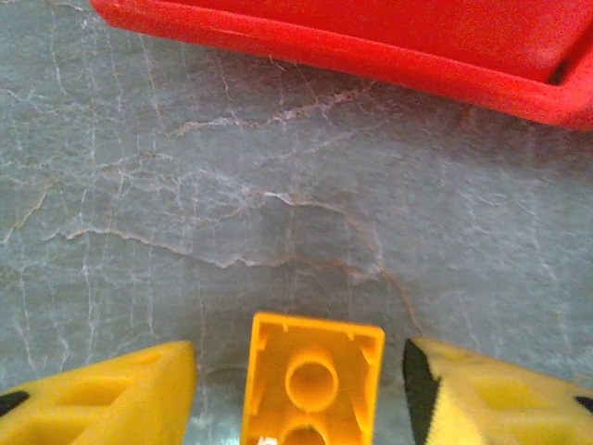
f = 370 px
[request] I'm trying to figure out if the yellow lego located at (x=311, y=386) or the spot at pixel (x=16, y=305) is closer to the camera. Which?
[reply] the yellow lego located at (x=311, y=386)
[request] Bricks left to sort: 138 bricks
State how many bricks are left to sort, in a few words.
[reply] 138 bricks
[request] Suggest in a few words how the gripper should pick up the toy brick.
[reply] Gently pinch its opposite sides.
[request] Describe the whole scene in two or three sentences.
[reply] A yellow-orange toy brick lies with its hollow underside showing on a grey, stone-like surface with pale and rusty veins. Two blurry yellow gripper fingers sit on either side of it, and part of a red tray or bin is visible at the top.
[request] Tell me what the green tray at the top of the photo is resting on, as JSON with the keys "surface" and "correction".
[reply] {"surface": "a grey, veined, stone-like surface", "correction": "The tray is red, not green."}
